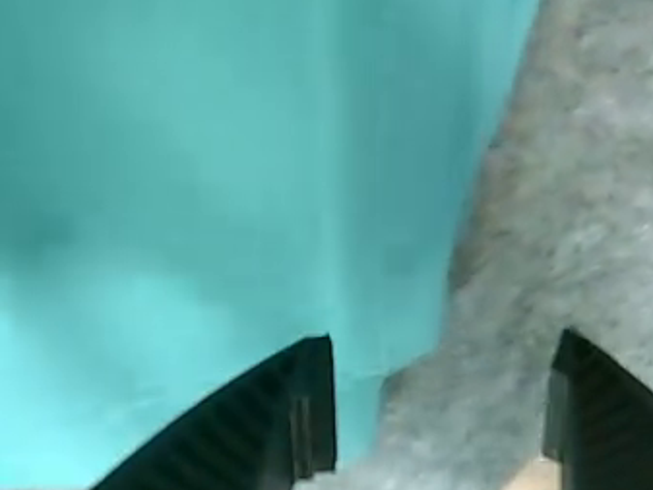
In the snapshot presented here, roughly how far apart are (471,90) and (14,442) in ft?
0.299

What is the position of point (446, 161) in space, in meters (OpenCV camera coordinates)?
(0.017, -0.012, 0.125)

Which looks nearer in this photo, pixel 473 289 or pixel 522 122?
pixel 522 122

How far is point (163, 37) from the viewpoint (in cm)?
10.3

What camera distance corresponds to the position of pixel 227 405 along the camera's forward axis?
0.376 ft

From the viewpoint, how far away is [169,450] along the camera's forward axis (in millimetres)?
106

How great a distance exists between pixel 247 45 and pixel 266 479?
5.2 centimetres

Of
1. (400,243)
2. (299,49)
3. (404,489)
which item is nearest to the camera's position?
(299,49)

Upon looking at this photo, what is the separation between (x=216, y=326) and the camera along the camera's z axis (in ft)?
0.452

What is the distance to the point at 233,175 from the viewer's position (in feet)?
0.389

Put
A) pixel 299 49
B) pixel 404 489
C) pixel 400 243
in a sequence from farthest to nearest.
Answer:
pixel 404 489, pixel 400 243, pixel 299 49

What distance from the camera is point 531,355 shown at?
16.2cm

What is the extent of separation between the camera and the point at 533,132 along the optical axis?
0.125 metres

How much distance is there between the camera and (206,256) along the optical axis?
5.02 inches

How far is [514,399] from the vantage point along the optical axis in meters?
0.170

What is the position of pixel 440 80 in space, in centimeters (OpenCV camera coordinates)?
(1.5, -2.2, 11.5)

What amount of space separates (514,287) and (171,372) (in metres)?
0.059

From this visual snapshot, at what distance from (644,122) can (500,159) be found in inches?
0.90

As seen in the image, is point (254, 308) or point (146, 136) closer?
point (146, 136)

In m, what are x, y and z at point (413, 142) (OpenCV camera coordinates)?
(0.012, -0.014, 0.121)

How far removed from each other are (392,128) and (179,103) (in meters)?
0.029

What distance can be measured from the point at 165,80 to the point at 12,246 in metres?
0.032
